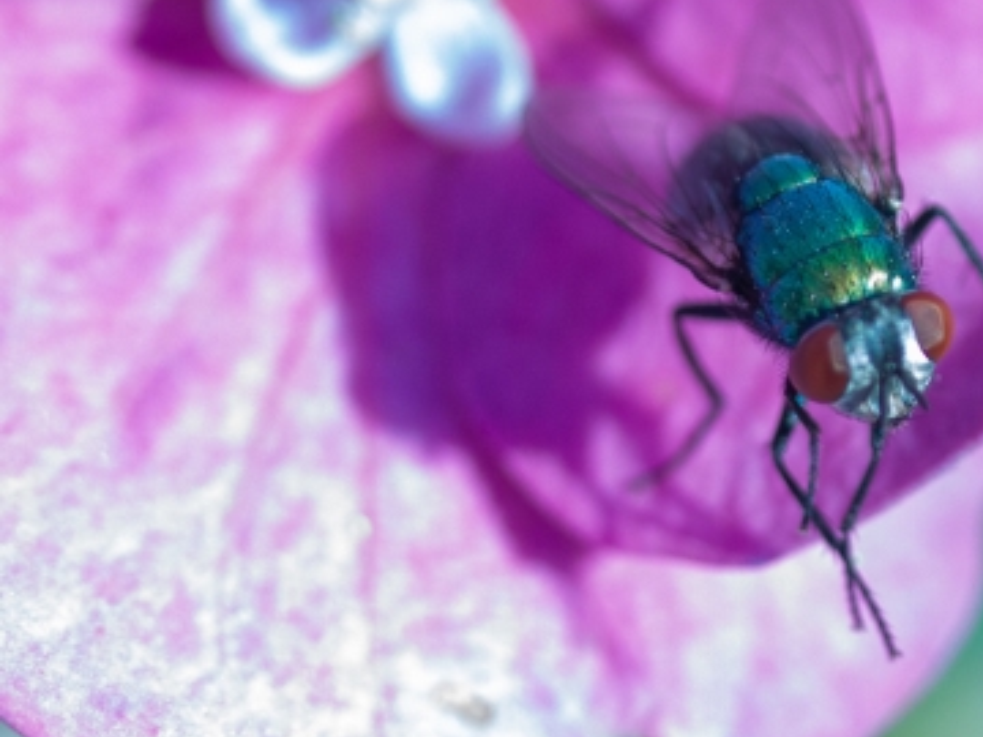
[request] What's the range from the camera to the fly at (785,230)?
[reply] Roughly 6.5cm from the viewpoint.
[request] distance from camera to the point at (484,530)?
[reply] About 6.6cm.
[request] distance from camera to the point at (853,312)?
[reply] It's roughly 6.3cm from the lens.
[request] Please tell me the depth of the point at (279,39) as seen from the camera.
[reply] Depth: 6.7cm.
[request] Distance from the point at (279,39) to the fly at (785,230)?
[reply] I'd say 1.1cm.
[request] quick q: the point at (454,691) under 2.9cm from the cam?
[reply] No.
